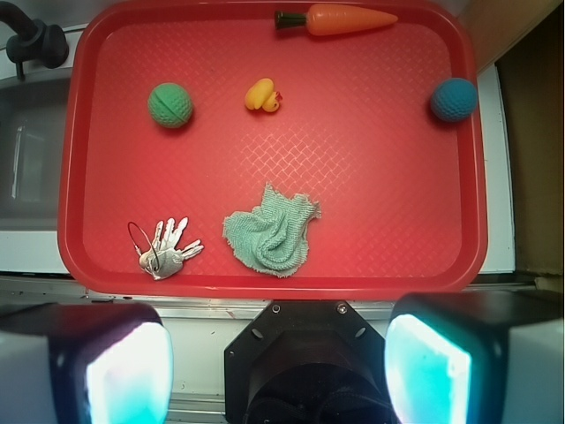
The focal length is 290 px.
Report the depth value at the blue ball. Answer in centimeters. Tell me briefly.
Estimated at 25.6 centimetres.
